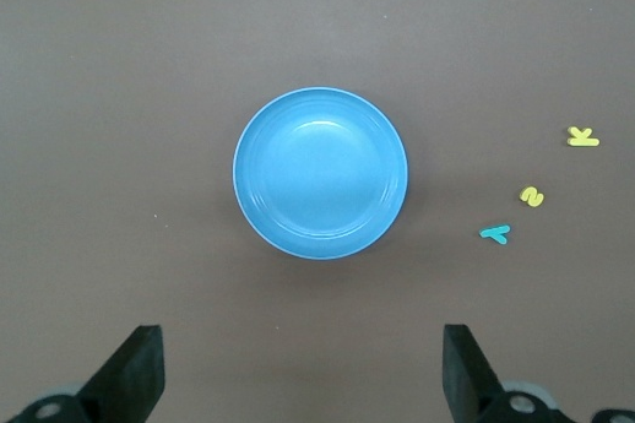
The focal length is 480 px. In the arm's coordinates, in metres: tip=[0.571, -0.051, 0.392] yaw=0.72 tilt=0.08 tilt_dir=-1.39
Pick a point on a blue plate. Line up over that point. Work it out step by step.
Blue plate: at (321, 160)
Where the gripper would land: (339, 158)
Gap right in the picture ≈ -0.020 m
Gap up in the picture ≈ -0.002 m
Picture right, in the arm's axes = (cos(yaw), sin(yaw)) = (cos(0.72), sin(0.72)) = (0.752, 0.659)
Picture up, in the arm's axes = (-sin(yaw), cos(yaw)) = (-0.659, 0.752)
Move = gap right × picture right + gap up × picture up = -0.020 × (0.752, 0.659) + (-0.002) × (-0.659, 0.752) = (-0.014, -0.015) m
New position = tip + move = (0.571, -0.051) + (-0.014, -0.015) = (0.557, -0.066) m
Distance to move = √((-0.014)² + (-0.015)²) = 0.021 m
Lined up before moving (within 0.02 m)? 0.021 ≥ 0.02, so no
